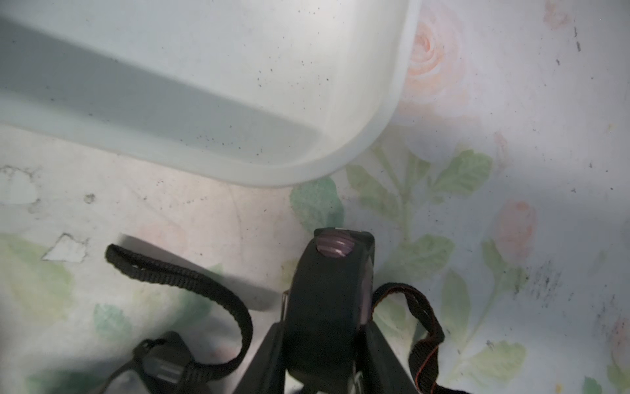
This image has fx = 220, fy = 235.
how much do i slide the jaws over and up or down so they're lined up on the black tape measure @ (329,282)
right 4 mm, up 26 mm

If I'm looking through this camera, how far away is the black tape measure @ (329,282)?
83 mm

